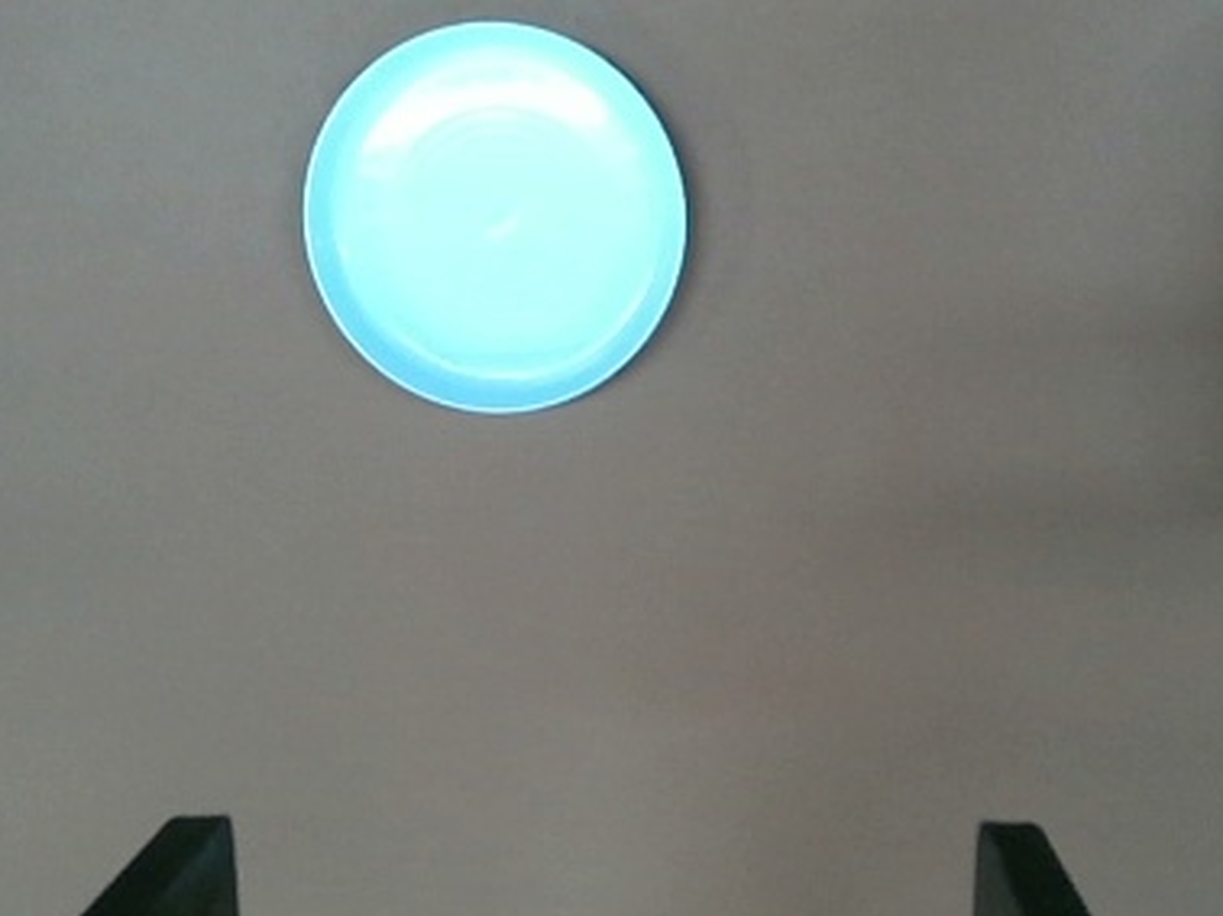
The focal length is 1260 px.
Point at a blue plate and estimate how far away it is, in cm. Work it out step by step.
Location: (496, 202)
Edge pixels: (495, 24), (495, 412)
Apparent size = 412 − 24 = 388 px
Physical size ≈ 18.5 cm
Depth = focal length × physical size ÷ apparent size = 1260 × 18.5 ÷ 388 = 60.1 cm
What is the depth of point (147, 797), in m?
0.69
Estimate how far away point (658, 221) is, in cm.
60.2
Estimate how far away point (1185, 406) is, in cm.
61.4
